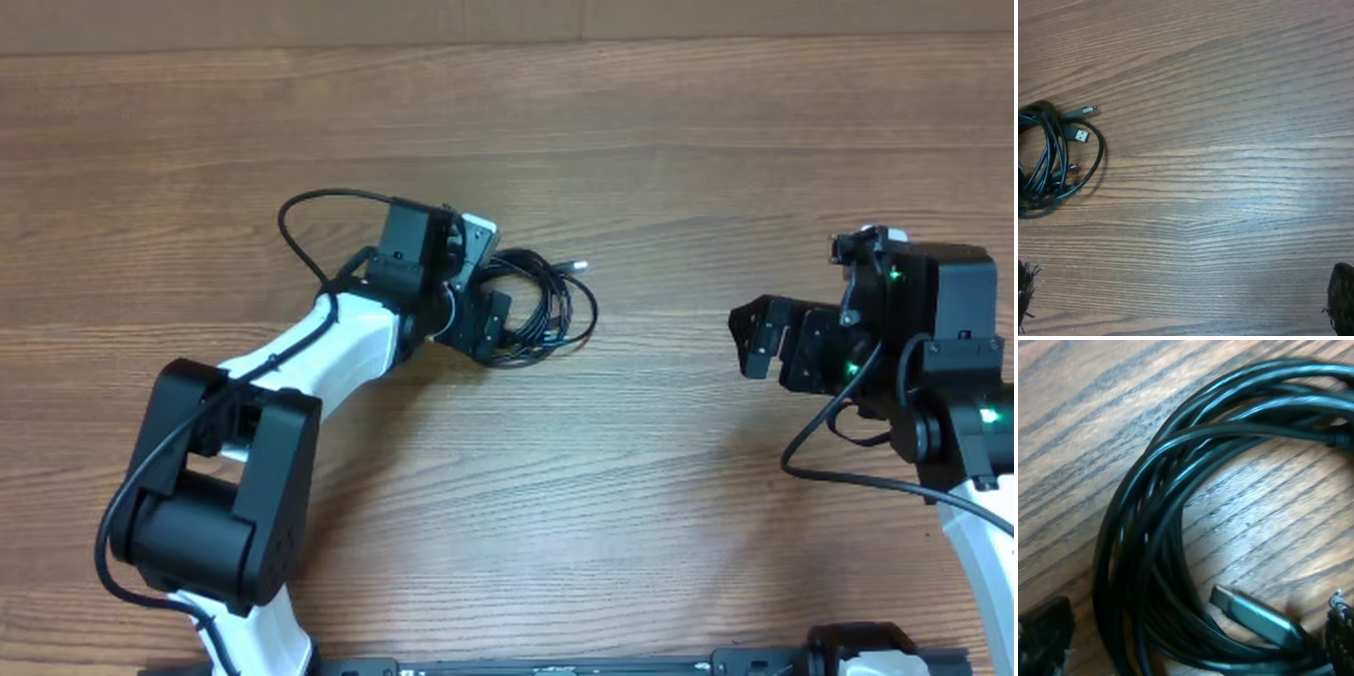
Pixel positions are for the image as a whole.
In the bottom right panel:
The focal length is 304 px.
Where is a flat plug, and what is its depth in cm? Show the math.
Pixel: (1254, 616)
Edges: (1212, 589), (1302, 644)
Size in pixels = √((1302 − 1212)² + (644 − 589)²) = 105 px
True size ≈ 3.9 cm
Distance from the camera = focal length × true size ÷ size in pixels = 304 × 3.9 ÷ 105 = 11.3 cm
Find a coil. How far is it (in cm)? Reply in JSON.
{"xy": [1278, 508], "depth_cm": 11.6}
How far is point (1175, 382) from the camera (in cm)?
11.5
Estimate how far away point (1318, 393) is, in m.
0.101
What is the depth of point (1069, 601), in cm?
9.4
